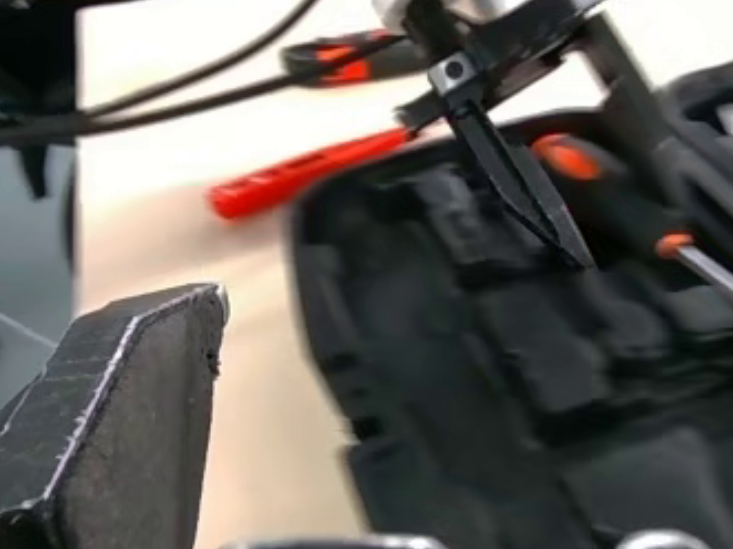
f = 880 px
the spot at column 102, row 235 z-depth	14.9 in
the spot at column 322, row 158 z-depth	15.1 in
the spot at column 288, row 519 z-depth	9.3 in
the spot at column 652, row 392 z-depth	8.6 in
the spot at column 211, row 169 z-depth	16.1 in
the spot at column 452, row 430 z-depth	9.0 in
